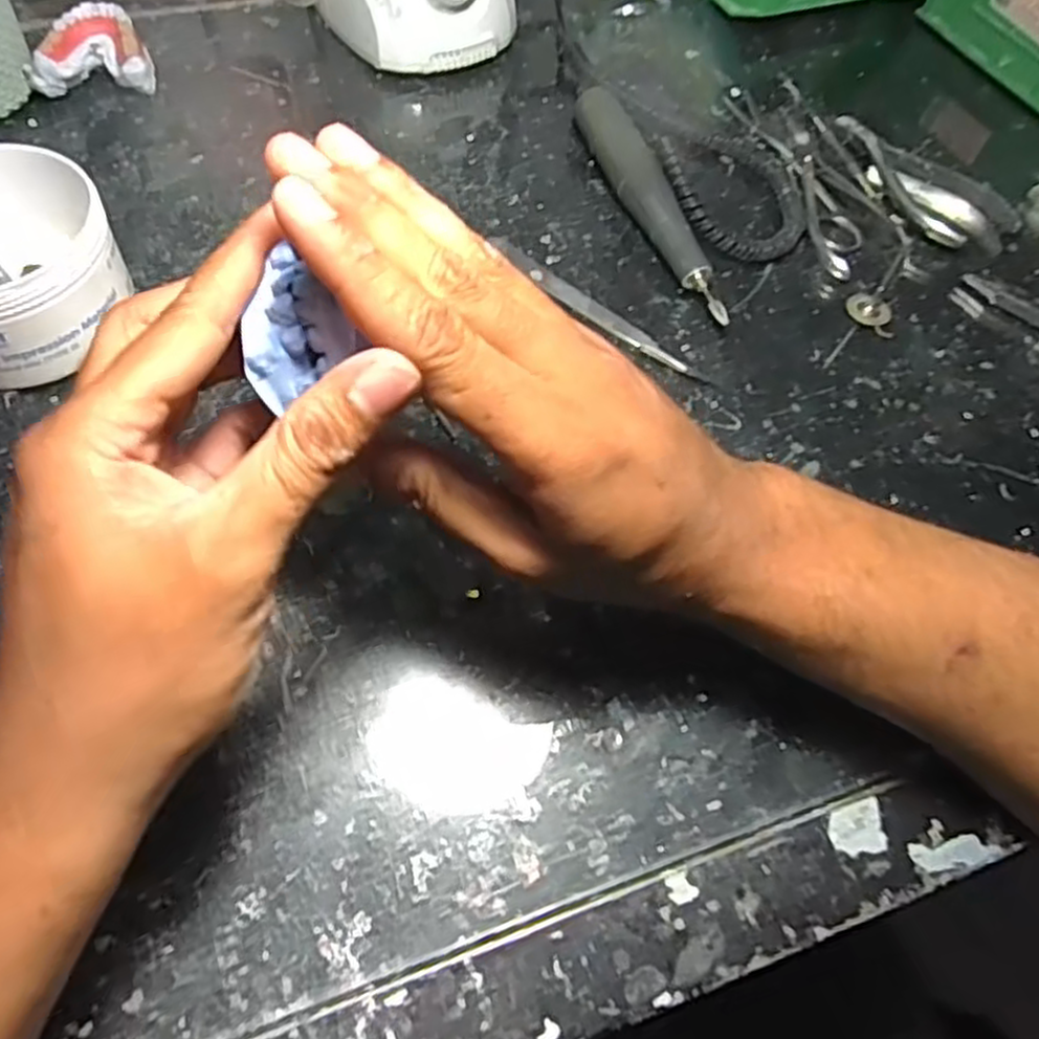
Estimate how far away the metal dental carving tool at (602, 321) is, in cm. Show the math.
Opposite edges: (491, 240), (712, 386)
True size across the view ≈ 13.3 cm
Apparent size = √((712 - 491)² + (386 - 240)²) = 265 px
Focal length ≈ 770 px
Depth = focal length × true size / apparent size = 770 × 13.3 / 265 = 38.6 cm
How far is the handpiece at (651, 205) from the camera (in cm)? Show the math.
Opposite edges: (586, 87), (723, 327)
True size across the view ≈ 14.9 cm
Apparent size = √((723 - 586)² + (327 - 87)²) = 276 px
Depth = focal length × true size / apparent size = 770 × 14.9 / 276 = 41.6 cm
